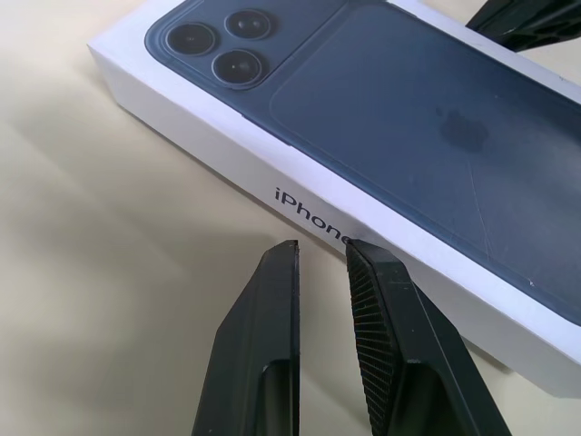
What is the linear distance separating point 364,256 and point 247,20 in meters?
0.09

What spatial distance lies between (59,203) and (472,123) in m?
0.14

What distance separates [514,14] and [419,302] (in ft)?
0.41

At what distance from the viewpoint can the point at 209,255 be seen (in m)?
0.12

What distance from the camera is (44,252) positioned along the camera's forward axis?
106 mm

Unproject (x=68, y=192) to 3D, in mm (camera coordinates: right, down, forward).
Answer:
(-74, -9, 116)

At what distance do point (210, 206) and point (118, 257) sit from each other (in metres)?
0.03

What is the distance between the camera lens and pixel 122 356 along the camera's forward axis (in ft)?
0.32

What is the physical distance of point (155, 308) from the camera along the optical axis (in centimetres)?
10.6

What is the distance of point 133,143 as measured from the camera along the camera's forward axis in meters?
0.13

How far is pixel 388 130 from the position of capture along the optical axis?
0.10 meters

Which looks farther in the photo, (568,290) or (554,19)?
(554,19)

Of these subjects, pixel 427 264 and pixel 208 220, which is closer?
pixel 427 264

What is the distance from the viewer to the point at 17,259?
10.4 centimetres

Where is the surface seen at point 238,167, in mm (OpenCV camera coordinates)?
(-16, -16, 107)

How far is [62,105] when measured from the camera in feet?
0.43

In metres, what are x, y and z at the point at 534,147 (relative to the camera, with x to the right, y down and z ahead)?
(0.077, -0.023, 0.111)

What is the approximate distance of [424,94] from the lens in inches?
4.49

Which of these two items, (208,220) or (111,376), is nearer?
(111,376)

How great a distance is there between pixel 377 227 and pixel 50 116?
122mm

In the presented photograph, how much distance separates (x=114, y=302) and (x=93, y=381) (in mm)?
21
